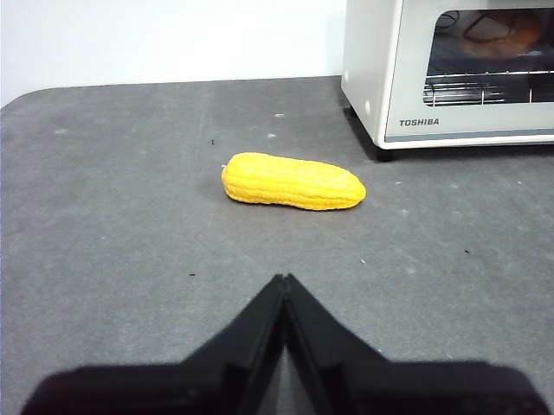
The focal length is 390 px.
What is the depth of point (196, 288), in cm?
28.8
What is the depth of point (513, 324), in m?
0.255
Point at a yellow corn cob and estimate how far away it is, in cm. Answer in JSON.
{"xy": [254, 177], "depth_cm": 35.7}
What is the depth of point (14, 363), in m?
0.239
